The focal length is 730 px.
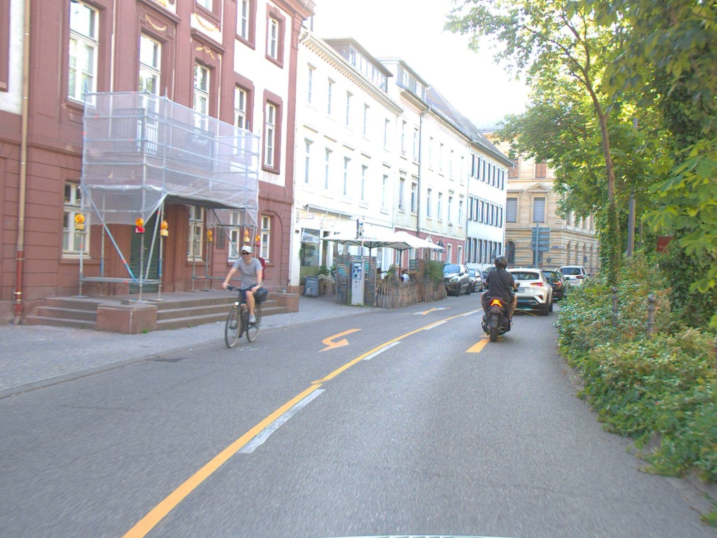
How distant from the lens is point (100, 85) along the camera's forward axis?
58.3 feet

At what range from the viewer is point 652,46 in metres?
5.10

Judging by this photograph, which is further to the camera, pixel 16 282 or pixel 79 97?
pixel 79 97

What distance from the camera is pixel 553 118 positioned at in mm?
26737

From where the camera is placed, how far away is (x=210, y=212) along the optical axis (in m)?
22.3

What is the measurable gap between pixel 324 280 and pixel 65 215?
52.7 ft

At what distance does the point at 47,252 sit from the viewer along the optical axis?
52.8 feet

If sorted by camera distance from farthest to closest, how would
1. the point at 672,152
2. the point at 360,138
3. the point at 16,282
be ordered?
the point at 360,138 → the point at 16,282 → the point at 672,152

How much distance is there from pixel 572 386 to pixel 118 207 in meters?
12.8

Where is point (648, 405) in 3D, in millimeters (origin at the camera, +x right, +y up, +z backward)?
(2744, -1234, -6789)

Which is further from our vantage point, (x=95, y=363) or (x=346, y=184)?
(x=346, y=184)

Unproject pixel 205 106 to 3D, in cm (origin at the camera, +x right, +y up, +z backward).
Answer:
(-471, 477, -2272)

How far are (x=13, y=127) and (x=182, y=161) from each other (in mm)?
3667

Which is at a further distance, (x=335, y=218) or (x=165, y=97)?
(x=335, y=218)

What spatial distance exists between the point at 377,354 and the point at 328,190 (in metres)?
21.6

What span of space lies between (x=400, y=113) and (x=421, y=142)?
4.72m

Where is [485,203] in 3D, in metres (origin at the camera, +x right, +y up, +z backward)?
(11.44, 5.60, -65.48)

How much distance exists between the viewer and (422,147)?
4809 cm

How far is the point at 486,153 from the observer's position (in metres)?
65.3

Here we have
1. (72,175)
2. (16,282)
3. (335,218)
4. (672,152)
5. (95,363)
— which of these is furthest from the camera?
(335,218)

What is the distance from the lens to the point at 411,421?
7215mm

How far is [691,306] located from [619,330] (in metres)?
1.05

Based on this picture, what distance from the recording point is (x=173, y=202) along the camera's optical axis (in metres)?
20.0
